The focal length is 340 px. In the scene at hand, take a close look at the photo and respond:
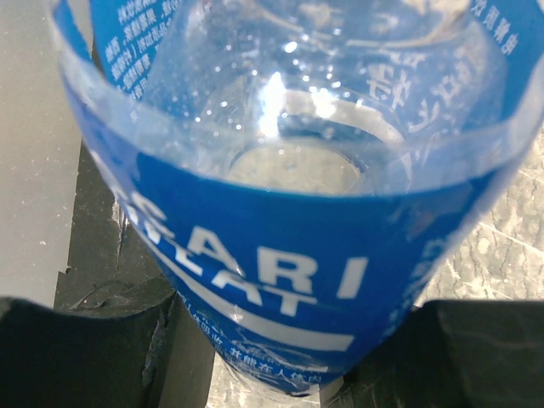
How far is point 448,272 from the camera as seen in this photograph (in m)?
0.221

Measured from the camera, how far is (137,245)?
27.6 cm

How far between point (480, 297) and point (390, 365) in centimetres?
22.7

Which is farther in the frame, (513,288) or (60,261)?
(60,261)

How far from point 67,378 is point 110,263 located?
0.907ft

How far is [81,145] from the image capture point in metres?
0.289

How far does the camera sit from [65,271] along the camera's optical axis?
0.291 m

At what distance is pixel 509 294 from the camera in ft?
0.694

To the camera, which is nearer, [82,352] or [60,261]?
[82,352]

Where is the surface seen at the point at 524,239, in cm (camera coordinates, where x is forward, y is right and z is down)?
(21.0, 15.6, 2.3)

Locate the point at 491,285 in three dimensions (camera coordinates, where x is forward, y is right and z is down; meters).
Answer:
(0.214, 0.138, 0.054)

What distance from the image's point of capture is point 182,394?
0.230 feet

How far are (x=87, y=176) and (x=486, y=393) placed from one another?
32.0 cm

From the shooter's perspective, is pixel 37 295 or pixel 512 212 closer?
pixel 512 212

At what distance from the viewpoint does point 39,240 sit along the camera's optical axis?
0.300m

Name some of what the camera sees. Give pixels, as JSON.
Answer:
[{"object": "blue label", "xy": [281, 255]}]

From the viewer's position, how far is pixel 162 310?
0.070 m

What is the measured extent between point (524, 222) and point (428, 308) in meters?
0.226
